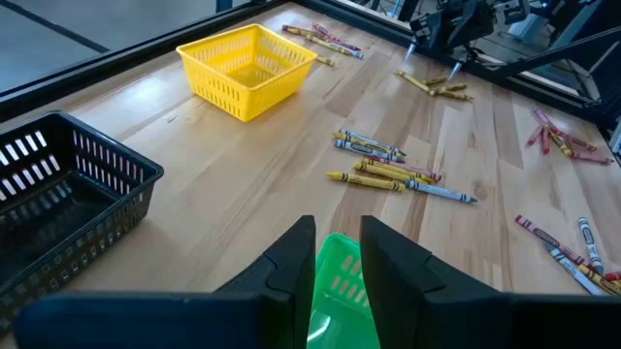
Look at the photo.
[INFO] the point at (526,253) depth value: 34.0cm
[INFO] nearer of the point at (577,89) and the point at (394,312): the point at (394,312)
[INFO] d_depth(the point at (109,24), the point at (256,221)): 192.2cm
[INFO] the point at (536,285) depth (from camera): 31.1cm
[INFO] 3D dist the point at (577,89) to the point at (256,221): 81.3cm
[INFO] distance the point at (425,298) to the point at (394,312): 1.8cm
[INFO] the point at (425,298) distance from viewpoint: 5.8cm
